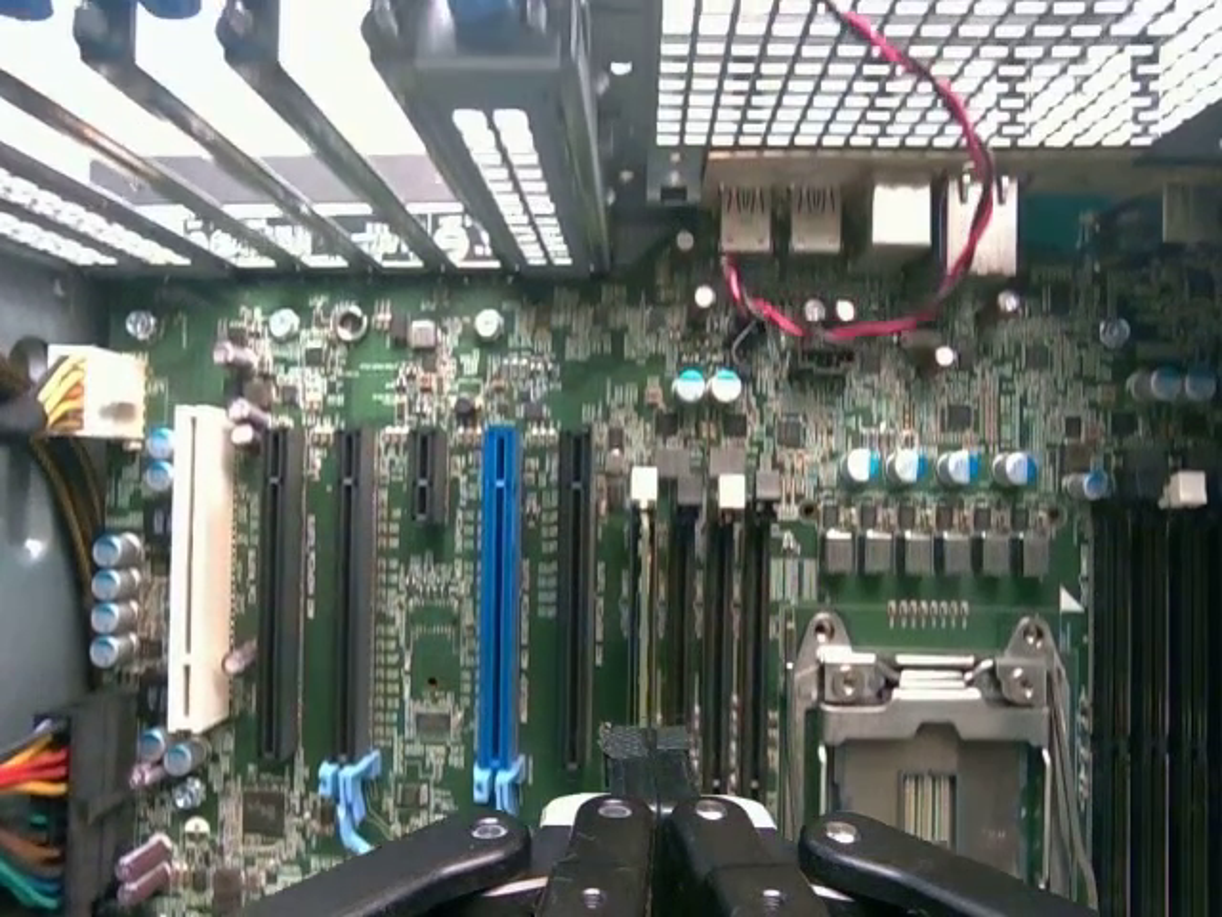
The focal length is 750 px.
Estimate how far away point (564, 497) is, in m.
0.20
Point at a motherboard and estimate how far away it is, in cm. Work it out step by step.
Position in the image: (541, 516)
Endpoints: (145, 578), (1088, 561)
Apparent size = √((1088 − 145)² + (578 − 561)²) = 943 px
Actual size ≈ 26.7 cm
Depth = focal length × actual size ÷ apparent size = 750 × 26.7 ÷ 943 = 21.2 cm
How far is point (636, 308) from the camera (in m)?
0.21
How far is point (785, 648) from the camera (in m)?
0.21
